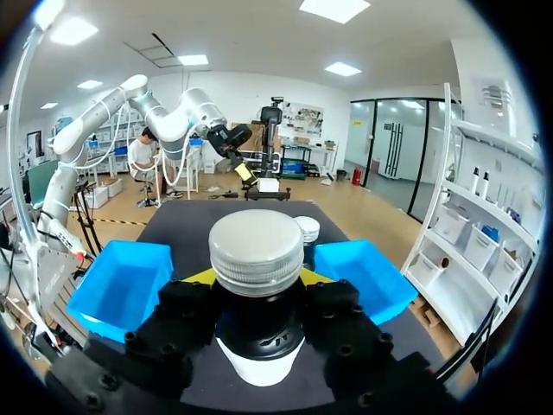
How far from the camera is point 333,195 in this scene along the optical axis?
3.272 m

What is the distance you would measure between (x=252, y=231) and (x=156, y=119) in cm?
66.5

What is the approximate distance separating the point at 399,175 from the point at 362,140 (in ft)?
4.855

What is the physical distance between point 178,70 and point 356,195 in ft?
15.896

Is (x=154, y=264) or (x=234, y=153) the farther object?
(x=234, y=153)

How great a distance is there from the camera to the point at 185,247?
1.501 feet

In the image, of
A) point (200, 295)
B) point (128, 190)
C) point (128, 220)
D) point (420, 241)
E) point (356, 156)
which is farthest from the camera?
point (356, 156)

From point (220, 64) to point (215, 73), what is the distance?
443 millimetres

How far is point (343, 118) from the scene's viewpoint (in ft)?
14.273

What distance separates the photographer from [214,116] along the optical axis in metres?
0.475

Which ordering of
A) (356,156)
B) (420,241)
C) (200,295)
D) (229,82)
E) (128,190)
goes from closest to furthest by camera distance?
(200,295) < (420,241) < (128,190) < (229,82) < (356,156)

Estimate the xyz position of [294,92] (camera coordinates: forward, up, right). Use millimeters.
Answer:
(3912, 2729, 692)

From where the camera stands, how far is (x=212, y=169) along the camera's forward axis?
4.016m

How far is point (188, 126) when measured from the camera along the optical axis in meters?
0.485

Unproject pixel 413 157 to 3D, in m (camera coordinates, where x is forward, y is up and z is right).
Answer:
(2.582, 0.849, 2.814)

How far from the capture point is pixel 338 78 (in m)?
3.274

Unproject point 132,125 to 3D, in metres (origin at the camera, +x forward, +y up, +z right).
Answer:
(3.267, 1.851, -3.237)

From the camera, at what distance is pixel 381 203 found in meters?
3.110

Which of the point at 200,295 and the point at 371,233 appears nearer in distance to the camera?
the point at 200,295

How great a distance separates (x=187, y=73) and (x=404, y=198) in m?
5.536

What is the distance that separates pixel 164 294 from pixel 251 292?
0.138 feet

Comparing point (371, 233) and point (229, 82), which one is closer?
point (371, 233)

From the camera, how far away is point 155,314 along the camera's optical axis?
5.9 cm
